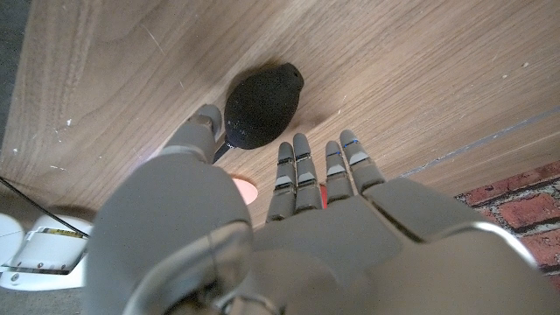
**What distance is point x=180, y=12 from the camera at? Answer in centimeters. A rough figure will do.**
Approximately 13 cm.

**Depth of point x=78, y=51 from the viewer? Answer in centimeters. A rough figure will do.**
Approximately 14 cm.

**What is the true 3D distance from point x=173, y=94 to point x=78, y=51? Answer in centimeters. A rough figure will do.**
Approximately 6 cm.

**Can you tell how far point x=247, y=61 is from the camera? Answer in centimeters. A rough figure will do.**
Approximately 16 cm.

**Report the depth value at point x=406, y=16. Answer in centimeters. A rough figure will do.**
Approximately 15 cm.

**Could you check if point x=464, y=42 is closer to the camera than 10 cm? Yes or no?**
No.

